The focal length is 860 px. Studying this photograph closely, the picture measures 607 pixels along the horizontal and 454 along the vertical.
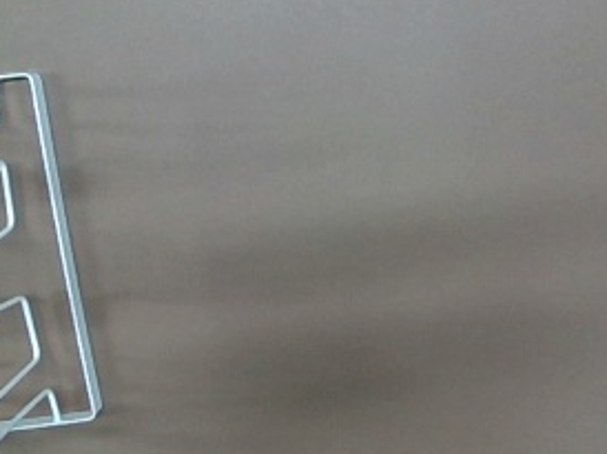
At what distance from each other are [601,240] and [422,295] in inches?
4.68

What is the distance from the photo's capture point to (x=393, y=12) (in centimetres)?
51.3

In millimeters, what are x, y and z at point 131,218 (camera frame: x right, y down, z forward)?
(-108, -6, 555)

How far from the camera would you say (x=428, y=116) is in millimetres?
525

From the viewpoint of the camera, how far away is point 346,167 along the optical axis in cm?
53.6

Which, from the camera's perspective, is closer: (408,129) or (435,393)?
(408,129)

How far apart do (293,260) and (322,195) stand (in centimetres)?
4.6

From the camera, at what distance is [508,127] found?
52.2cm

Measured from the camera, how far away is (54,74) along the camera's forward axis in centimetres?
53.9

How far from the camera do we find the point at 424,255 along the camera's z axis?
1.785 ft

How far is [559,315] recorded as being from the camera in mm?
545

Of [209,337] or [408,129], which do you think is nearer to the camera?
[408,129]

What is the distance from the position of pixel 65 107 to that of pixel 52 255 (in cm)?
9.6

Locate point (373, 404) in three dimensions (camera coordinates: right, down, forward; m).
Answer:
(0.047, 0.115, 0.569)

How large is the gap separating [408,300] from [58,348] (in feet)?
0.755

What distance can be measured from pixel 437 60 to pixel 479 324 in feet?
0.560

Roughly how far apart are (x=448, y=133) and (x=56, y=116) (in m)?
0.244

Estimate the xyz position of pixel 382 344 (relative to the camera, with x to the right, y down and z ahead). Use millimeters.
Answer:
(52, 75, 560)

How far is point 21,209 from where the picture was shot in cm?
55.9

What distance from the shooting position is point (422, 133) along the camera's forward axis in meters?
0.527
